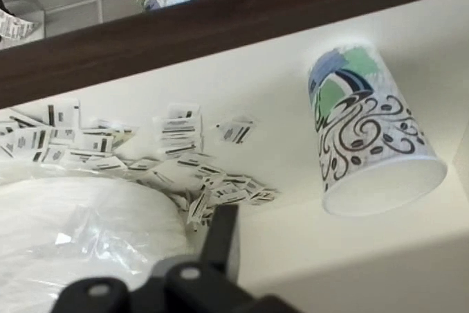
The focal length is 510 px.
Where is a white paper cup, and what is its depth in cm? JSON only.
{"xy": [383, 167], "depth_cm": 32.5}
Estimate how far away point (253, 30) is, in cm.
36.8
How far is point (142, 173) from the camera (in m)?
0.479
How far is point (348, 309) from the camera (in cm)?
58.3
